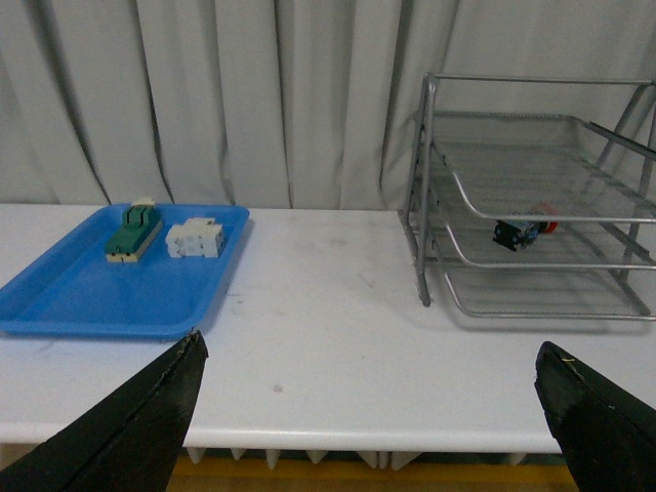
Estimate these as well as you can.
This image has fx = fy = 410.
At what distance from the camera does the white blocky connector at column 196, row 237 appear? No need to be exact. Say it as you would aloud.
Sixty-one centimetres
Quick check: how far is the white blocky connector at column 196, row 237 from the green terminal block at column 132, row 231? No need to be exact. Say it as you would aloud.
Eleven centimetres
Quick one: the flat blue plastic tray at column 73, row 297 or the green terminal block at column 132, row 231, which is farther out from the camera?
The green terminal block
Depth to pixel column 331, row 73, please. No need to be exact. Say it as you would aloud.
Sixty-four centimetres
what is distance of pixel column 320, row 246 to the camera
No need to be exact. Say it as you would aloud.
Sixty-seven centimetres
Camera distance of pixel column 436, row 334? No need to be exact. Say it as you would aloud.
Forty-nine centimetres
